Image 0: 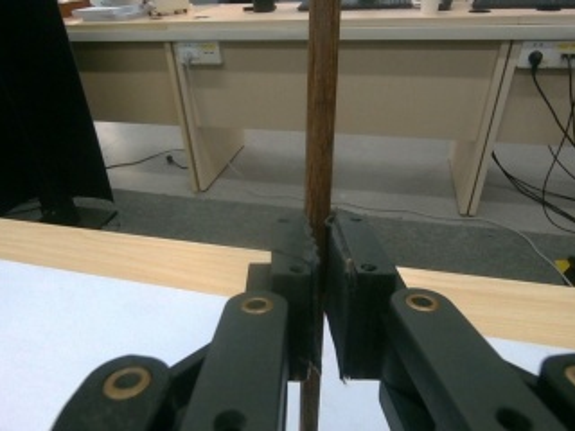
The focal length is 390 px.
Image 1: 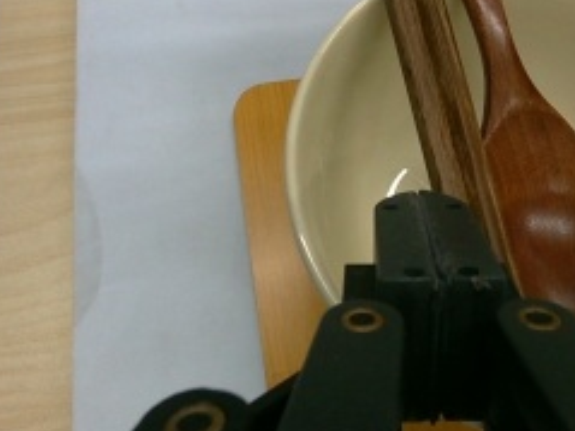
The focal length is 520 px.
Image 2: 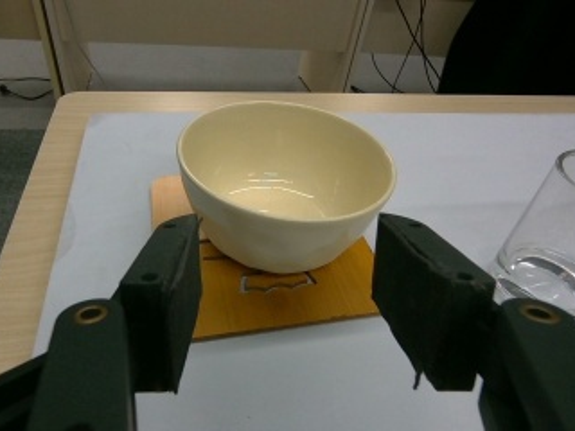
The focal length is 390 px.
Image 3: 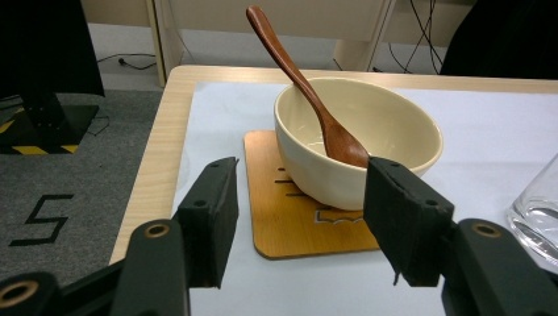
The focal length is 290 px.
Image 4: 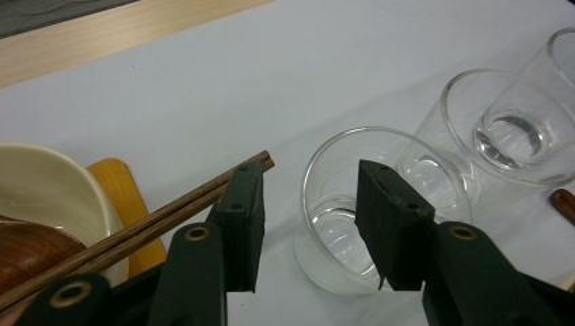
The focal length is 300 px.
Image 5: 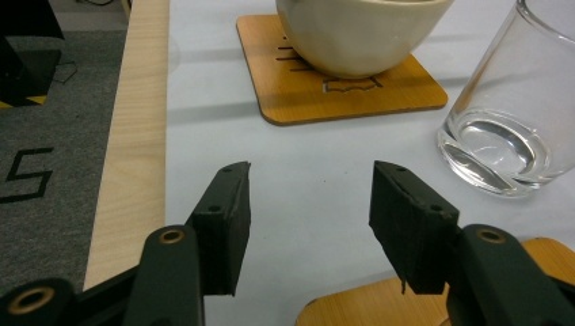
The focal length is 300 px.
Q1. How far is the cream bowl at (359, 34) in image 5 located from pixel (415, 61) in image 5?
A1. Approximately 0.3 feet.

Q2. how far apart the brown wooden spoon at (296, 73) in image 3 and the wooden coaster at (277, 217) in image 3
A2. That's roughly 0.4 feet.

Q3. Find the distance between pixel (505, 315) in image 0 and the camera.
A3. It's 1.2 feet away.

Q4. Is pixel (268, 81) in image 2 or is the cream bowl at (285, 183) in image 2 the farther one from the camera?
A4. Pixel (268, 81) in image 2 is more distant.

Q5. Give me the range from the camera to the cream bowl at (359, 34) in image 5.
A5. Somewhere near 0.5 feet.

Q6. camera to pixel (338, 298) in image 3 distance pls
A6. The camera is 0.6 feet from pixel (338, 298) in image 3.

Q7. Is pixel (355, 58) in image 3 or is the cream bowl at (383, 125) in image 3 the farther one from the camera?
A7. Farther: pixel (355, 58) in image 3

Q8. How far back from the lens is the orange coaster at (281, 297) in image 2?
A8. It's about 0.7 feet away.

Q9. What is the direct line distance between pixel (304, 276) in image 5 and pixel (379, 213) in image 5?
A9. ~0.2 feet

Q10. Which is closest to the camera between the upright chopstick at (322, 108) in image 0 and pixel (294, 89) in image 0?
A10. The upright chopstick at (322, 108) in image 0 is nearer.

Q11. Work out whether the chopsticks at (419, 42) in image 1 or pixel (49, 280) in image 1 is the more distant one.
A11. It's pixel (49, 280) in image 1.

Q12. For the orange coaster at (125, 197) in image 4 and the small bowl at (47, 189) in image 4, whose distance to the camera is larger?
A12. The orange coaster, I'd say.

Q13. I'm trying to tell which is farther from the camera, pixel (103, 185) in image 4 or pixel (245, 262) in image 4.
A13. That would be pixel (103, 185) in image 4.

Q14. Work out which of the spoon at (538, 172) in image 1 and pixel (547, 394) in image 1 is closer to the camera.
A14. Looks like pixel (547, 394) in image 1.

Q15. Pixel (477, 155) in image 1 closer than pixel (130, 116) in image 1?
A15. Yes

